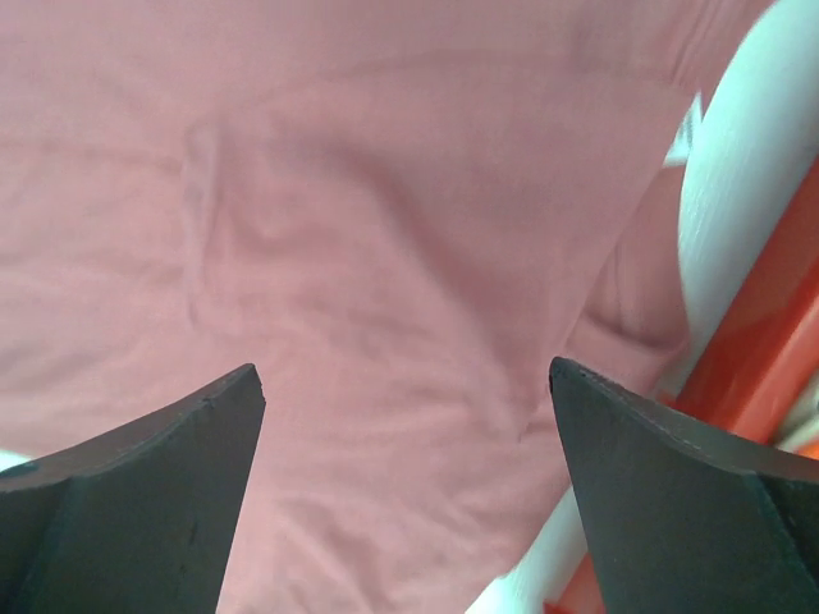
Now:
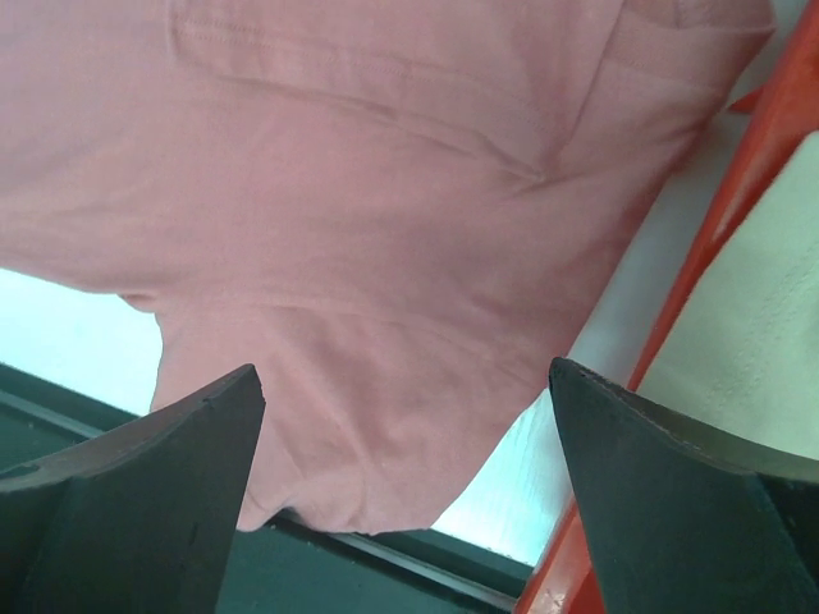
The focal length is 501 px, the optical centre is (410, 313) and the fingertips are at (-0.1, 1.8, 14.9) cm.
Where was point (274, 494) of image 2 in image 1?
out of view
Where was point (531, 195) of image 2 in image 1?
[508, 442]
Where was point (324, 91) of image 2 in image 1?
[325, 340]
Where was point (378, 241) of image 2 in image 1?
[377, 458]
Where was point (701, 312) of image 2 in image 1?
out of view
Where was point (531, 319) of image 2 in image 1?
[505, 522]
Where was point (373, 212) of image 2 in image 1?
[371, 439]
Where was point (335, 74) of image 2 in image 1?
[336, 331]
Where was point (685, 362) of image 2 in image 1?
out of view
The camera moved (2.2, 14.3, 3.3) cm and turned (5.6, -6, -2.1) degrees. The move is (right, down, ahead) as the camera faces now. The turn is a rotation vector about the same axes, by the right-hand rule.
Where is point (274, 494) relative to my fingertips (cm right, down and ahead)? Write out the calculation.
Same point in image 1: out of view, so can't triangulate
Depth by eye ≈ 27.8 cm
Right of the camera = (x - centre x) · depth / focal length = (274 - 410) · 27.8 / 501 = -7.5 cm
Down from the camera = (y - centre y) · depth / focal length = (494 - 313) · 27.8 / 501 = 10.0 cm
From the fingertips = (right, down, depth) - fingertips = (-7.5, 10.0, 27.8) - (-0.1, 1.8, 14.9) = (-7.4, 8.2, 12.9) cm
Is that point where the fingertips would close? no
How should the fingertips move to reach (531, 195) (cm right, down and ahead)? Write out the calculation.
Same point in image 1: (508, 442)
Lens distortion: small
Without the rotation = (508, 442) rotated by (-5.6, 6, 2.1) degrees = (562, 505)
Disparity in y = 505 - 195 = 310 px
Pixels from centre = 505 - 313 = 192 px
Depth = (focal length · move down - pixels from centre · move ahead) / disparity = (501 · 14.3 - 192 · 3.3) / 310 = (7164.3 - 633.6) / 310 = 6530.7 / 310 = 21.1 cm
Right of the camera = (x - centre x) · depth / focal length = (531 - 410) · 21.1 / 501 = 5.1 cm
Down from the camera = (y - centre y) · depth / focal length = (195 - 313) · 21.1 / 501 = -5.0 cm
From the fingertips = (right, down, depth) - fingertips = (5.1, -5.0, 21.1) - (-0.1, 1.8, 14.9) = (5.2, -6.8, 6.2) cm
Is that point where the fingertips would close? no
